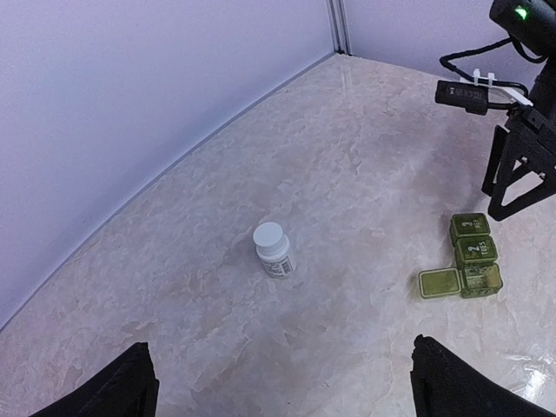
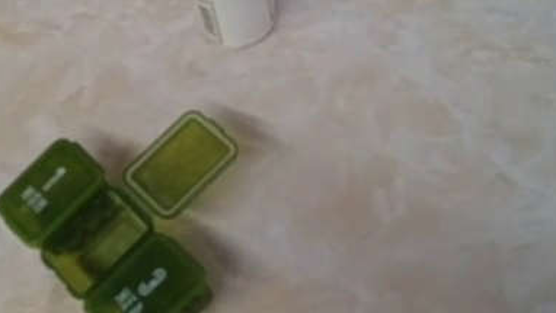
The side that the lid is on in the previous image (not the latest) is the right.
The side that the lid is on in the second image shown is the left.
